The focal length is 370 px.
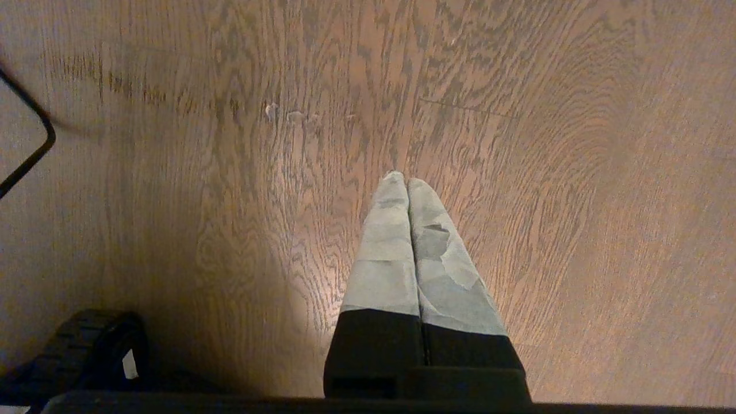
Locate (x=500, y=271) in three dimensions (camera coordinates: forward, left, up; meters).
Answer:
(0.550, -0.192, -0.092)

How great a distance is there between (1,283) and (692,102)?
39.37 inches

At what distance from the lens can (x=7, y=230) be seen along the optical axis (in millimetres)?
519

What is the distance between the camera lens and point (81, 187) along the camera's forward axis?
502mm

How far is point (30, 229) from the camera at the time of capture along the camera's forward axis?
1.702 ft

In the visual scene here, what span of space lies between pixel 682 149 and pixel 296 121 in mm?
522

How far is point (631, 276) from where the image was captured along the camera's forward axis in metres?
0.558

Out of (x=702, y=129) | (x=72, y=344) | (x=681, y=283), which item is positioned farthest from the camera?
(x=681, y=283)

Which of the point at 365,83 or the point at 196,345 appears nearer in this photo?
the point at 365,83

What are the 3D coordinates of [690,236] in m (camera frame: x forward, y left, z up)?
(0.541, -0.469, -0.040)

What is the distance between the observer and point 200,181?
19.74 inches

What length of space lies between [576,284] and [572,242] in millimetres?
70

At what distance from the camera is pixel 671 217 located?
53.2cm

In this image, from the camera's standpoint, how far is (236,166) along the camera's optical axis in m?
0.496

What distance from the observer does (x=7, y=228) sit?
518 millimetres

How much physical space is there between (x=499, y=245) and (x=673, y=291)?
29.1 centimetres

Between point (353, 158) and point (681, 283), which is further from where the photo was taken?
point (681, 283)

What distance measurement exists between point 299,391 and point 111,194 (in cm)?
40.9

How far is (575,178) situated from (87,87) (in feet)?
2.143

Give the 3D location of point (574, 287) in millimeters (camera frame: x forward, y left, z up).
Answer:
(561, -309, -119)

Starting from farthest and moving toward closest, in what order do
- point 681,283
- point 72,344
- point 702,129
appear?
point 681,283 > point 702,129 > point 72,344

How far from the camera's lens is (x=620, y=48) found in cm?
46.1

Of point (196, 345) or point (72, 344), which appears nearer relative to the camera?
point (72, 344)
